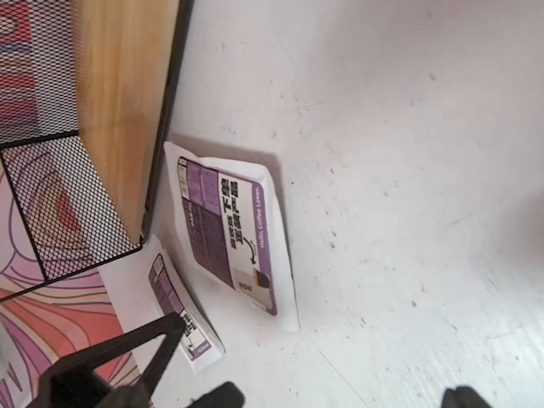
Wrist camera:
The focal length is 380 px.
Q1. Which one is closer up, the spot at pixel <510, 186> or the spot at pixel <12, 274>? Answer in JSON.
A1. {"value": "spot at pixel <510, 186>"}

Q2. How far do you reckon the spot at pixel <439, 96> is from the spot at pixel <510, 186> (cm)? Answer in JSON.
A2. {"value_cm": 3.4}

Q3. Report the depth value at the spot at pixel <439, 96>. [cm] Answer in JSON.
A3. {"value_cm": 11.9}

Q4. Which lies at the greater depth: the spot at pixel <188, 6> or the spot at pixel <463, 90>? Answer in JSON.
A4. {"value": "spot at pixel <188, 6>"}

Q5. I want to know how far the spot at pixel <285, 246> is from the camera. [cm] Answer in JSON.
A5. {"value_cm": 21.7}

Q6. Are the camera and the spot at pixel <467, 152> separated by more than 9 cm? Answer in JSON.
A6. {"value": true}

